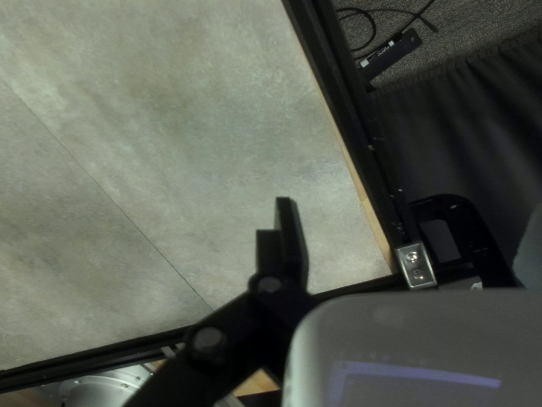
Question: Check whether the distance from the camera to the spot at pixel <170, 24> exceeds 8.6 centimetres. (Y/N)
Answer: Y

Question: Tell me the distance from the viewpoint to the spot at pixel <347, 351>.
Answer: 7.4 centimetres

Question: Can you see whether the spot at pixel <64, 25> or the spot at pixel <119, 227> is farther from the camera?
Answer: the spot at pixel <119, 227>

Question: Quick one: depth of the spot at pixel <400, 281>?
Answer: 31.7 centimetres

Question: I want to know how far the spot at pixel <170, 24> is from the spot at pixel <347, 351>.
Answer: 19.2 centimetres

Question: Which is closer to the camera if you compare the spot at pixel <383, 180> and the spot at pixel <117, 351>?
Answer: the spot at pixel <383, 180>

